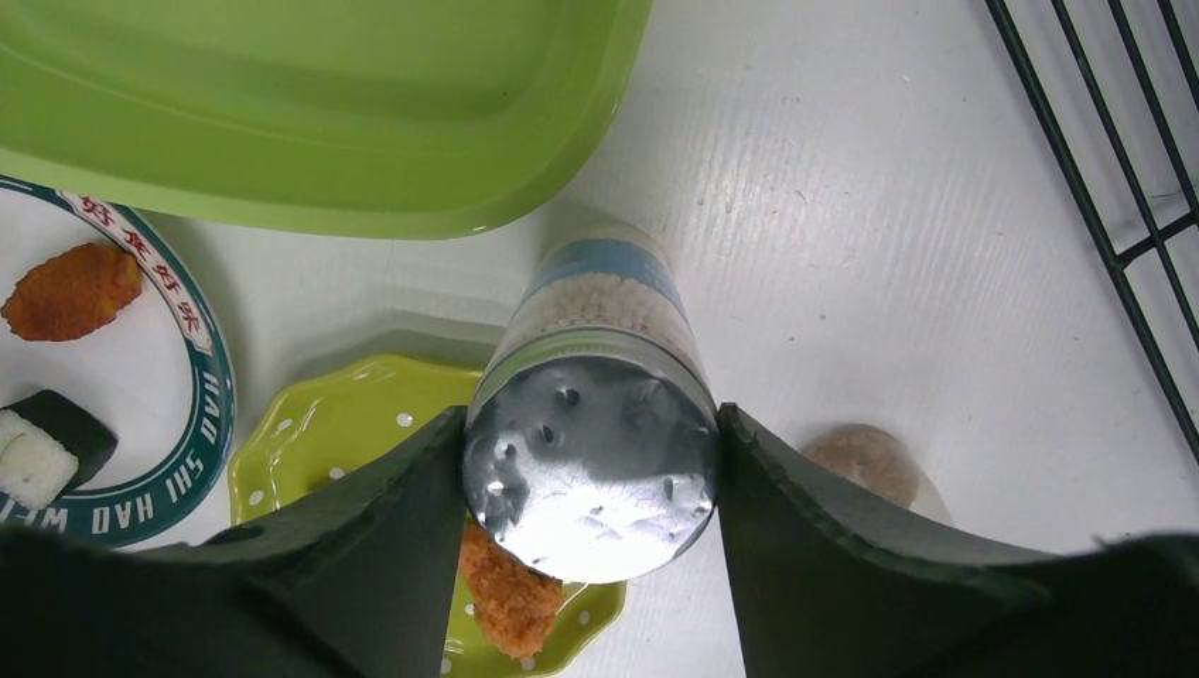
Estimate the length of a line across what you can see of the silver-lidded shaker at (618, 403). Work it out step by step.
Physical size: about 4.9 cm
Opposite edges: (471, 403), (713, 403)
Apparent size = 713 - 471 = 242 px
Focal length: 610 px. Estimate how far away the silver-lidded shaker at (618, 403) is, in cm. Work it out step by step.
Depth = focal length * physical size / apparent size = 610 * 4.9 / 242 = 12.4 cm
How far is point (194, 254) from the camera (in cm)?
26.4
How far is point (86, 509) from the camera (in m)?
0.297
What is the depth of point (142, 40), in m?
0.231
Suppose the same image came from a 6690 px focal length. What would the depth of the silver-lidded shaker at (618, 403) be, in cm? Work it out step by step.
Depth = focal length * physical size / apparent size = 6690 * 4.9 / 242 = 135.5 cm
